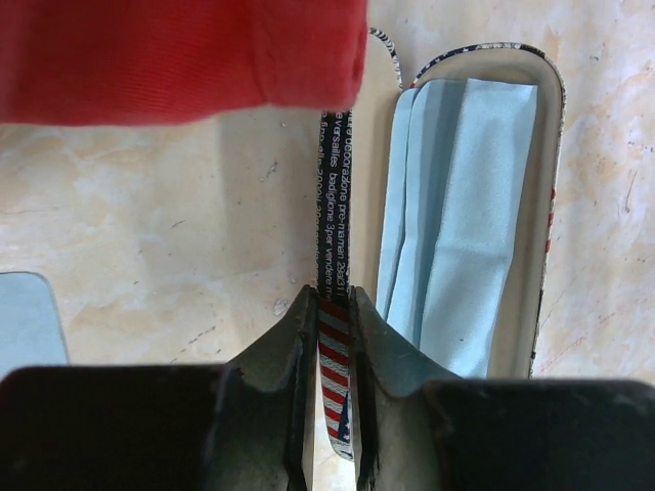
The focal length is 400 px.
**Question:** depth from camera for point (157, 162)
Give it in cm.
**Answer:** The camera is 16.3 centimeters from point (157, 162).

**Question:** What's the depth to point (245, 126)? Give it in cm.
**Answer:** Maybe 17.1 centimeters.

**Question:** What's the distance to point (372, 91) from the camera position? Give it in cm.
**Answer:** About 17.0 centimeters.

